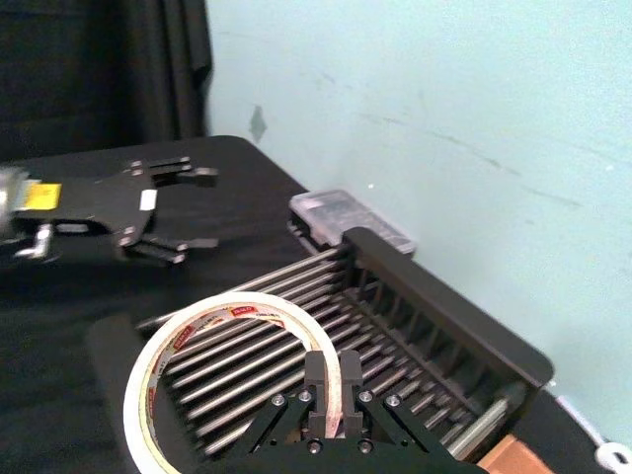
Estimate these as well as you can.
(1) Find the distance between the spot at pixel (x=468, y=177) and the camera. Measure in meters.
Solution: Roughly 0.386 m.
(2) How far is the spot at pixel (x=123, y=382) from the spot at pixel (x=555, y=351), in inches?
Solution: Roughly 14.0 in.
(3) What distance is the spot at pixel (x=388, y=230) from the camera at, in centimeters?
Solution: Roughly 48.2 cm.
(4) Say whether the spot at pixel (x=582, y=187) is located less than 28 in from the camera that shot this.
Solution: Yep.
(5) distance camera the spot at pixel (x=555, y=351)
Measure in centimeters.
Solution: Roughly 35.2 cm.
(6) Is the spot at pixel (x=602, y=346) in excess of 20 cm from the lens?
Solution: Yep.
